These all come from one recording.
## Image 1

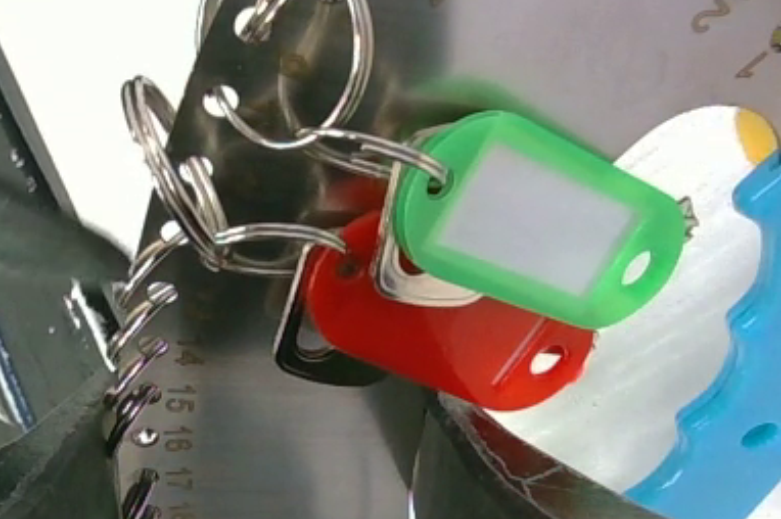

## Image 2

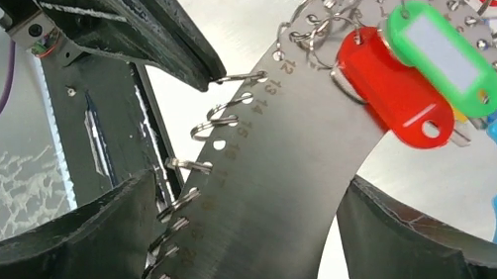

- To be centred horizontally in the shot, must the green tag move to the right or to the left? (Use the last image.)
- Left
